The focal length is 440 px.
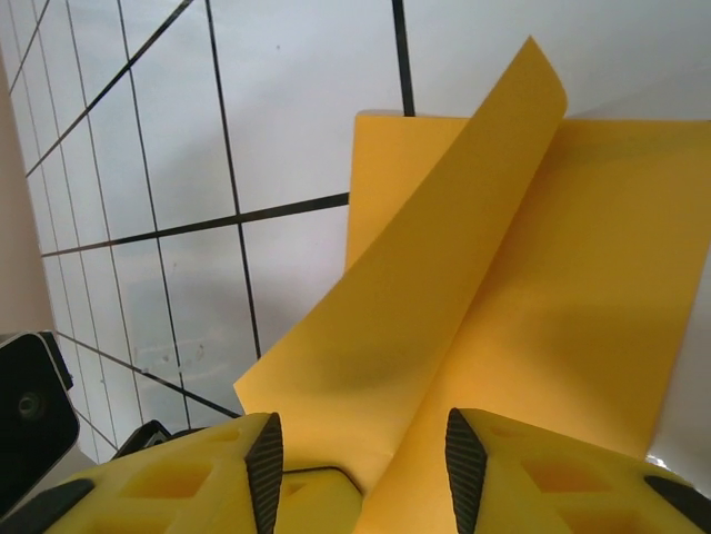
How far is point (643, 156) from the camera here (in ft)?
0.275

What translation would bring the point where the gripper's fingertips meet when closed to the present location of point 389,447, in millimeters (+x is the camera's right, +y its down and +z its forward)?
(7, 12, 22)

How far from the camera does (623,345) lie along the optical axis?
92 millimetres

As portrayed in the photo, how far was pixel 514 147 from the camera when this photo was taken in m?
0.090

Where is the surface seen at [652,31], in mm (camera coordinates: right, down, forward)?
(55, -44, 80)

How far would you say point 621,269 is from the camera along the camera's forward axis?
0.090 meters

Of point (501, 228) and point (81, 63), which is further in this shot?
point (81, 63)

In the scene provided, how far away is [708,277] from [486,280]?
0.045 metres

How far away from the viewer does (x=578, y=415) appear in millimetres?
101

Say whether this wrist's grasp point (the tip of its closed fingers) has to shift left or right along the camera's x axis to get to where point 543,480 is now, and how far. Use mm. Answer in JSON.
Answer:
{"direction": "right", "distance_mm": 28}

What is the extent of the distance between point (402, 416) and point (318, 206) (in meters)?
0.078

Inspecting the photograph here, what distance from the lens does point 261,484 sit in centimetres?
8.2

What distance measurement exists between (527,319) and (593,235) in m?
0.025

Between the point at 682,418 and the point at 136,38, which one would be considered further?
the point at 136,38

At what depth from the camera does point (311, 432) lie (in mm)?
119

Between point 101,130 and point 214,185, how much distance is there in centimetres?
16.8

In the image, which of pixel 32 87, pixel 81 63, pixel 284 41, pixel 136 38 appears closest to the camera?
pixel 284 41

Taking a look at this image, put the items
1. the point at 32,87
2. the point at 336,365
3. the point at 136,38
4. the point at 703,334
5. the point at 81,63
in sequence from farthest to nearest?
the point at 32,87, the point at 81,63, the point at 136,38, the point at 336,365, the point at 703,334

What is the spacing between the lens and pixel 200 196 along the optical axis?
8.55 inches

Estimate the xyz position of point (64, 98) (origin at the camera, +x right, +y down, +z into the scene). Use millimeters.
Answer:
(-244, -145, 365)

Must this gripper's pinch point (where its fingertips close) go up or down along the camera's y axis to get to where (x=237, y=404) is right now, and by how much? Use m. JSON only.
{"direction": "down", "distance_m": 0.034}

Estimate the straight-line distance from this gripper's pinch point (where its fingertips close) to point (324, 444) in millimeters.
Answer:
32

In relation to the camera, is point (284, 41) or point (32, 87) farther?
point (32, 87)

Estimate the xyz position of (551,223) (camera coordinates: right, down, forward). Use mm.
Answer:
(44, -11, 98)

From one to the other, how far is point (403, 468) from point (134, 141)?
0.244 meters

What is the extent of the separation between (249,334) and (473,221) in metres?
0.139

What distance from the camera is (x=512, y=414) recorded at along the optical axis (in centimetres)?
11.3
